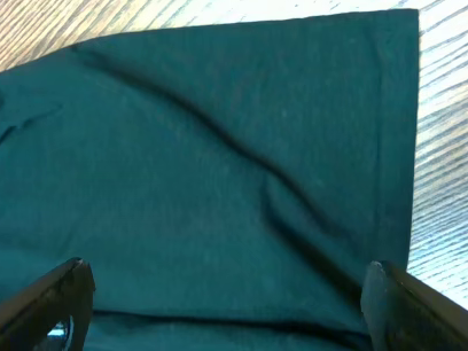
Input: Does the TCP fall short of the fabric near (186, 155) after 0.06 metres along its heading?
A. No B. Yes
Output: B. Yes
Input: Is the fabric near (186, 155) further left than the gripper is?
A. No B. Yes
Output: B. Yes
